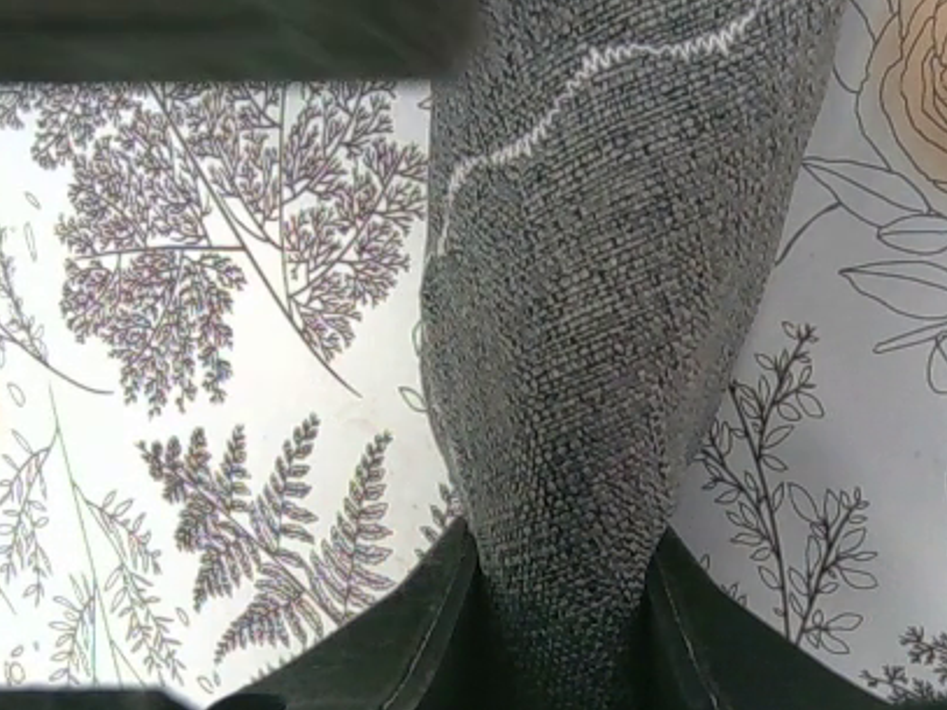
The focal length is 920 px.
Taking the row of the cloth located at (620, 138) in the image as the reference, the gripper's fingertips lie below it.
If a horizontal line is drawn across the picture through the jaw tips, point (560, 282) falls above it.
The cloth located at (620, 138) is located 2.9 in from the end effector's fingertips.
